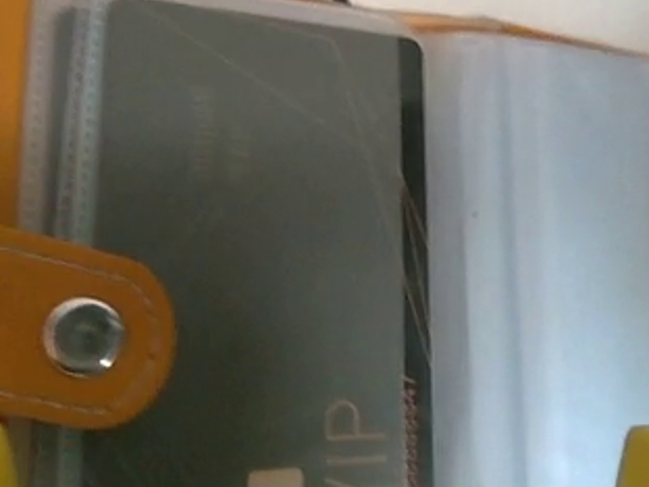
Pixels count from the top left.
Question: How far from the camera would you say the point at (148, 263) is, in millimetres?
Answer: 118 millimetres

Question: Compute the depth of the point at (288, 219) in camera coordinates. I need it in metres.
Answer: 0.128 metres

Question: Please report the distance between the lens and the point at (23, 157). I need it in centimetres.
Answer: 11.6 centimetres

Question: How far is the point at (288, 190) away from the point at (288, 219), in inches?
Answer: 0.2 inches

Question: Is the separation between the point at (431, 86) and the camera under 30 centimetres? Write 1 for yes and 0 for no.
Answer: 1

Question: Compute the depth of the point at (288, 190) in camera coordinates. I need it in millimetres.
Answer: 129 millimetres

